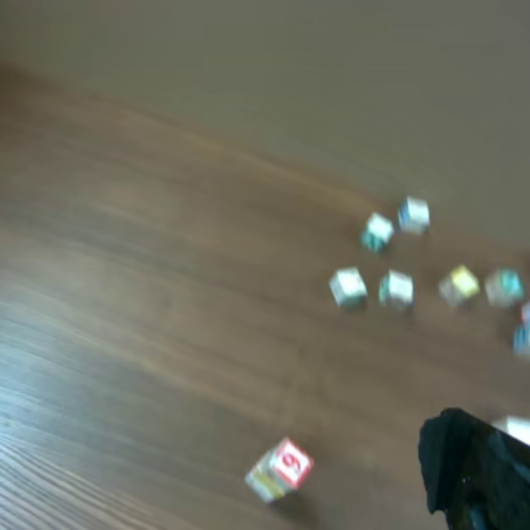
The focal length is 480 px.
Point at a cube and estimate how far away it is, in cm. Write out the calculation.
Position in the image: (280, 471)
Edges: (263, 456), (297, 489)
Size in pixels = √((297 − 263)² + (489 − 456)²) = 47 px
Actual size ≈ 3.8 cm
Distance = focal length × actual size ÷ size in pixels = 480 × 3.8 ÷ 47 = 38.8 cm
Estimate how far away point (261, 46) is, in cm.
59.5
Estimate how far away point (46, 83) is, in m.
0.753
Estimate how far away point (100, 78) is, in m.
0.722
